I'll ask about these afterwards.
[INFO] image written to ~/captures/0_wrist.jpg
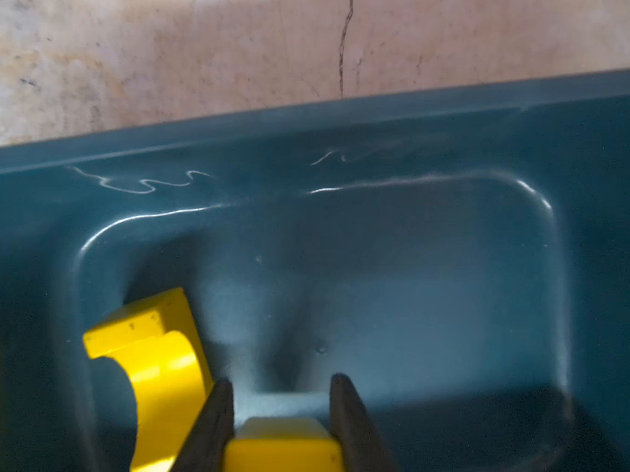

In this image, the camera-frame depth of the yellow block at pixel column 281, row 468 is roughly 7 cm.
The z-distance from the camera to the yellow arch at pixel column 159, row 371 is 11 cm.
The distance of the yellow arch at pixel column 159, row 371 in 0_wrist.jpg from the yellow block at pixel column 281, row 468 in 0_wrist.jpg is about 6 cm.
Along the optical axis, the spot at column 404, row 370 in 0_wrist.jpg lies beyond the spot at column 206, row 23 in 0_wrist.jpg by 2 cm.
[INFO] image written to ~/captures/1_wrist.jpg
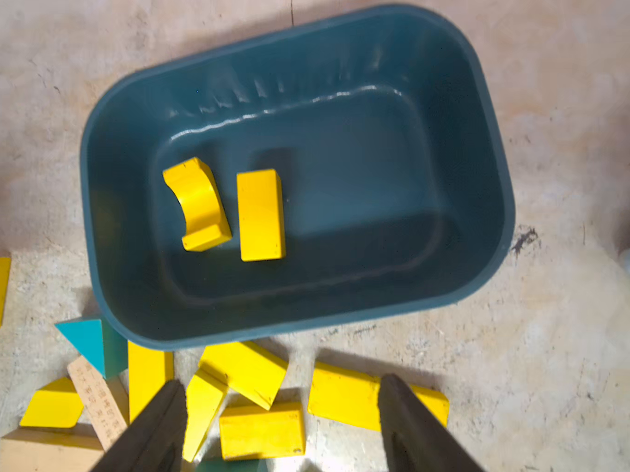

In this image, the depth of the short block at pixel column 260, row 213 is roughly 21 cm.
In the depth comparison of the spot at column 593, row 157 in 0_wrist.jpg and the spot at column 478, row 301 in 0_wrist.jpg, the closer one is the spot at column 593, row 157 in 0_wrist.jpg.
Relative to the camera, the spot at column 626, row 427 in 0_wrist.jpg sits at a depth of 13 cm.
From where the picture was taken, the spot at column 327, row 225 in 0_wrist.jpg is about 14 cm away.
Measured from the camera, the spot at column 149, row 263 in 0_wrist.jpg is 13 cm away.
